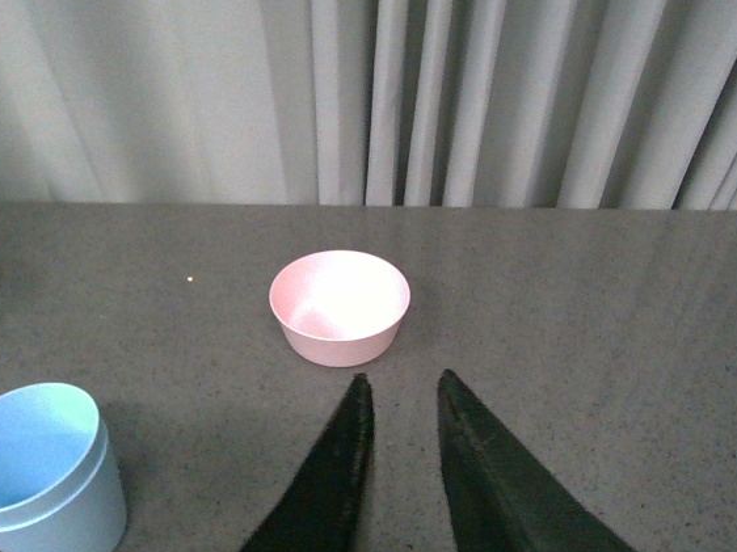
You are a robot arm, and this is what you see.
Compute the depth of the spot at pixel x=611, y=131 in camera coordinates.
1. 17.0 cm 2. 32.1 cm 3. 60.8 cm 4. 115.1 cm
3
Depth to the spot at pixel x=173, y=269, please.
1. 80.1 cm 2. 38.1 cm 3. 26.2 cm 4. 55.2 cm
4
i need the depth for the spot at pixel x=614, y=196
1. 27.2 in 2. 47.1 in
1
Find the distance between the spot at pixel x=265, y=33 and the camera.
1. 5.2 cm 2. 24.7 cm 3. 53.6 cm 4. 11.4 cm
3
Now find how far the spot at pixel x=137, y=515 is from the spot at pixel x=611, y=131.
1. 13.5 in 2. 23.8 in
2
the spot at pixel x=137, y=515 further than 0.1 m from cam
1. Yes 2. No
1
